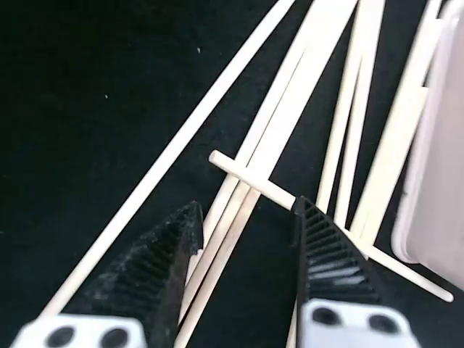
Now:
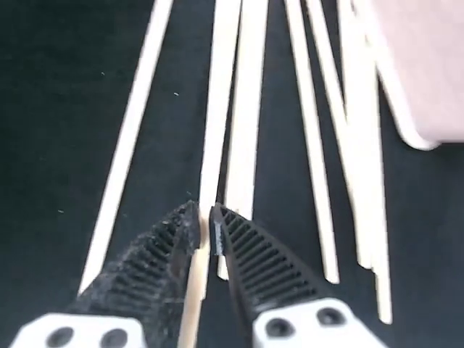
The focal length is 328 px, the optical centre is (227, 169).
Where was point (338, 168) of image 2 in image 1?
hidden
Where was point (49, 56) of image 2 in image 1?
[38, 56]
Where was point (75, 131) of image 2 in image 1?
[41, 150]
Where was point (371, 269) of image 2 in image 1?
out of view
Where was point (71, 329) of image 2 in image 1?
on the gripper
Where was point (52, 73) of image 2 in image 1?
[35, 77]
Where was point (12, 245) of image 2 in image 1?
out of view
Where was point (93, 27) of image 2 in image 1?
[103, 40]
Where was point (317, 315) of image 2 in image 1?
on the gripper
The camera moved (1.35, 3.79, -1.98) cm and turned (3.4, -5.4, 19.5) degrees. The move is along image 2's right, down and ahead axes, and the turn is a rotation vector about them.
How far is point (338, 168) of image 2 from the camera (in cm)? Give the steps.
Match in image 1: hidden, so can't triangulate
Depth ≈ 18.6 cm
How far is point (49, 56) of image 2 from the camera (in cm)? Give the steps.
Match in image 1: (38, 56)
Lens distortion: small
Without the rotation = (38, 56) rotated by (-3.4, 5.4, -19.5) degrees = (57, 142)
Parallax in y = 142 - 56 = 86 px
Pixels from centre = 142 - 169 = -27 px
Depth = (focal length * move down - pixels from centre * move ahead) / parallax = (328 * 3.79 - (-27) * (-1.98)) / 86 = (1243.12 - 53.46) / 86 = 1189.66 / 86 = 13.8 cm
